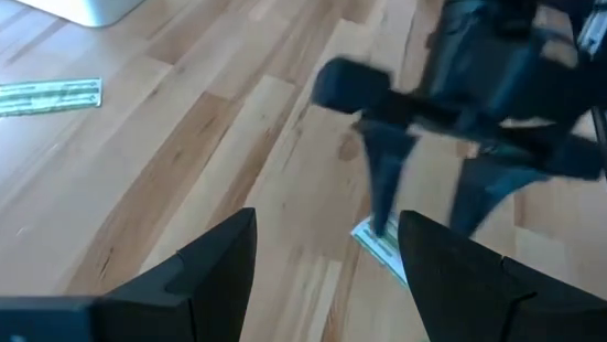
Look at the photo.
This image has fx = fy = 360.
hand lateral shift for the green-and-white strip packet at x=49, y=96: left 9.5 inches
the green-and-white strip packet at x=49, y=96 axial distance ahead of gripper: 8.9 inches
